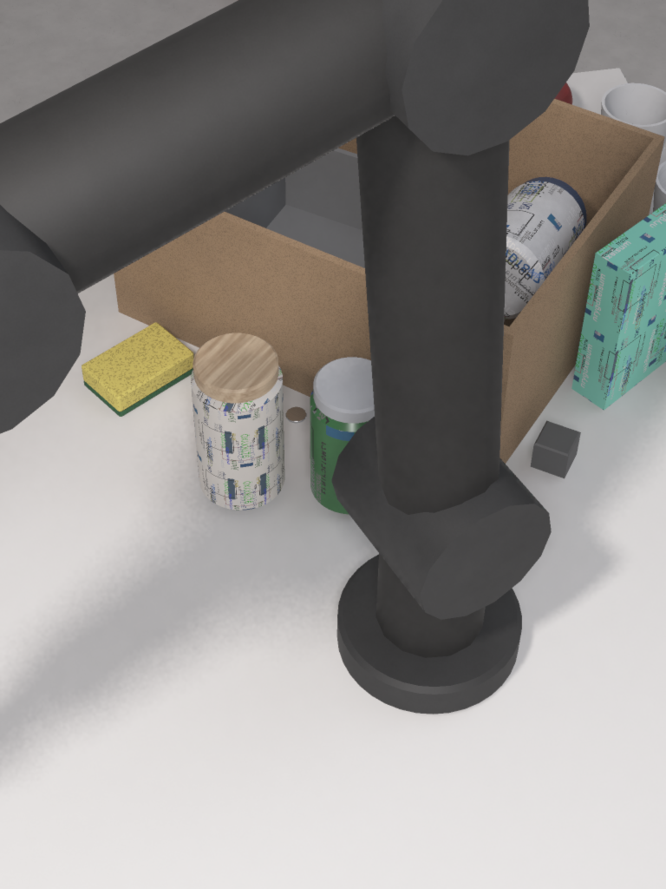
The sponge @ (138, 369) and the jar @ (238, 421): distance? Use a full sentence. The segment joining the sponge @ (138, 369) and the jar @ (238, 421) has a length of 0.20 m.
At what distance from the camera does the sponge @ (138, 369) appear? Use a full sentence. As far as I can tell, the sponge @ (138, 369) is 1.37 m from the camera.
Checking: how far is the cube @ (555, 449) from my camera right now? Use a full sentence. As far as I can tell, the cube @ (555, 449) is 1.30 m from the camera.
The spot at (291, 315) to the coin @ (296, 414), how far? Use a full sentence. The distance of the spot at (291, 315) from the coin @ (296, 414) is about 0.10 m.
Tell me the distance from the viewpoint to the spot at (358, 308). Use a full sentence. From where the picture was taken, the spot at (358, 308) is about 1.27 m away.
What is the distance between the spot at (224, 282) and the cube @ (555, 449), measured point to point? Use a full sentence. The distance from the spot at (224, 282) to the cube @ (555, 449) is 0.32 m.
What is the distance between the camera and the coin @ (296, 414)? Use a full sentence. The distance between the lens and the coin @ (296, 414) is 1.36 m.
